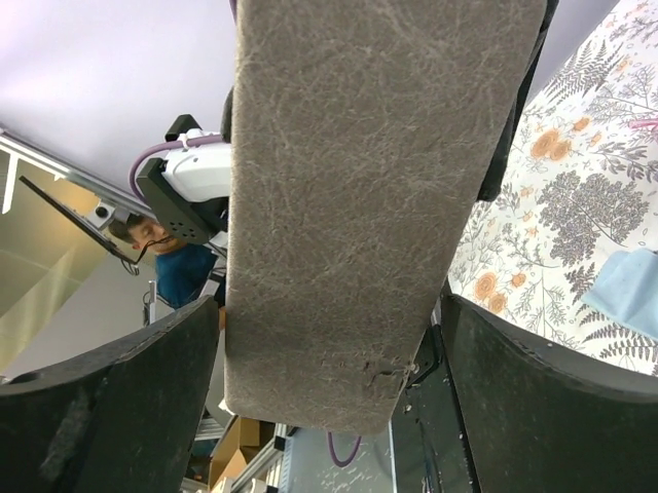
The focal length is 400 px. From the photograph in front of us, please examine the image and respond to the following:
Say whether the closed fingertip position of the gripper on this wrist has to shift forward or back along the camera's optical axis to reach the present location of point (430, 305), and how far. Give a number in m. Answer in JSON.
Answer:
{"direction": "back", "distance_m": 0.030}

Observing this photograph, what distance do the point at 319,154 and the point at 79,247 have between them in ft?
13.095

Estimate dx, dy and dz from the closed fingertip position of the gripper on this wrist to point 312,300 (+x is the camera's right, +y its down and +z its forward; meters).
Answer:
(-0.005, -0.005, -0.028)

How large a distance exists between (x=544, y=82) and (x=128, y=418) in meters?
0.762

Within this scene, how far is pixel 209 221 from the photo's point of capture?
0.459 metres

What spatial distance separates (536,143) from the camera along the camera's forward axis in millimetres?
582

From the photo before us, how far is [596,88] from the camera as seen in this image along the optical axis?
52.1cm

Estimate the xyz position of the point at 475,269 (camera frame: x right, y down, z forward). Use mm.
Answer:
(203, 27, 574)

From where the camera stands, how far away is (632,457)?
0.056 m

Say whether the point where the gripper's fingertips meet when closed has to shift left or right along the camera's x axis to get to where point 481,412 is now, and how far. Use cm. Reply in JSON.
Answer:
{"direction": "right", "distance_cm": 4.1}

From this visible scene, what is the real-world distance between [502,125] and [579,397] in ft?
0.199

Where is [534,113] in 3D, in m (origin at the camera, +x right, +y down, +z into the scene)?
(0.314, -0.215, 0.624)

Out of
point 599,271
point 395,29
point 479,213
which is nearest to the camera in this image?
point 395,29

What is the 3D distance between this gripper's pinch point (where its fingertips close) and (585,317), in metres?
0.343

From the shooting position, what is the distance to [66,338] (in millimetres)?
2180

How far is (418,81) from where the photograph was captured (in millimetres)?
87

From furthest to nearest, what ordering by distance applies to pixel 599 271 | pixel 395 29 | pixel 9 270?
pixel 9 270 → pixel 599 271 → pixel 395 29

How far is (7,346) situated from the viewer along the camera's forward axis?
4.021 meters

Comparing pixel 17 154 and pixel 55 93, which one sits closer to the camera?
pixel 55 93

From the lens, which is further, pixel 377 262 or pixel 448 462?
pixel 448 462

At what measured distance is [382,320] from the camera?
12.3 cm

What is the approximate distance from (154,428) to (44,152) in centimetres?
95.2

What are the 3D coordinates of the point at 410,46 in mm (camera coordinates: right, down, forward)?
(16, -43, 84)

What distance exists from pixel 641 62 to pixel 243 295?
0.578 meters

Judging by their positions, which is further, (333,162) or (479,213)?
(479,213)

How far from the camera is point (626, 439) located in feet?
0.177
